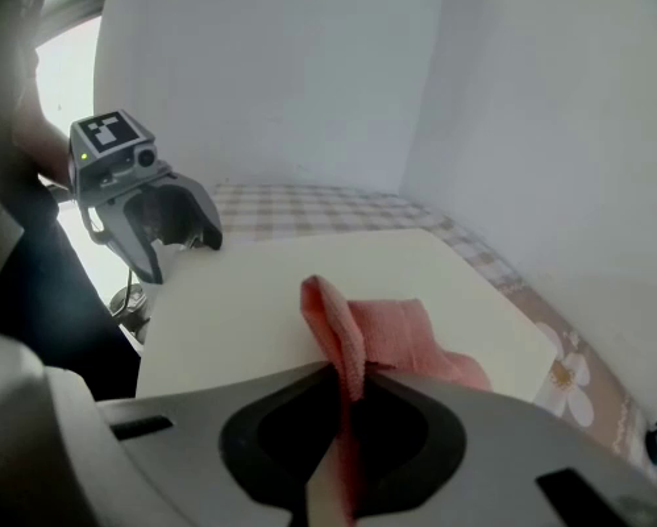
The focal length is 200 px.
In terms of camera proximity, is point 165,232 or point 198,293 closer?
point 198,293

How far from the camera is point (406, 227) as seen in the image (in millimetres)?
461

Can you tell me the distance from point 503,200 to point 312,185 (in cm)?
58.2

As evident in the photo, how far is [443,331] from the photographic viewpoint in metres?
0.146

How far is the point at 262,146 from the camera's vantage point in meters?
0.574

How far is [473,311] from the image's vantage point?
165mm

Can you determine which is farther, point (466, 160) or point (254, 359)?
point (466, 160)

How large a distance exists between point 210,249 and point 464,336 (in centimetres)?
25.9

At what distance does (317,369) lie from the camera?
0.093 m

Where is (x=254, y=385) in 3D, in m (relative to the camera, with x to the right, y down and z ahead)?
(-0.031, 0.050, 0.073)

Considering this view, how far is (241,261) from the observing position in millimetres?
190

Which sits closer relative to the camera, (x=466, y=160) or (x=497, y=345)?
(x=497, y=345)

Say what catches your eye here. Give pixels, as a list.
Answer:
- pink cloth [406,332]

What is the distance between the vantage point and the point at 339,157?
25.78 inches

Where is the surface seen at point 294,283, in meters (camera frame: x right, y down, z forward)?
(-0.030, 0.018, 0.176)

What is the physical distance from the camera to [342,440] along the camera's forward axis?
90 millimetres

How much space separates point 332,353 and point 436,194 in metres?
0.683

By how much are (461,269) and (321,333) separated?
0.684 ft
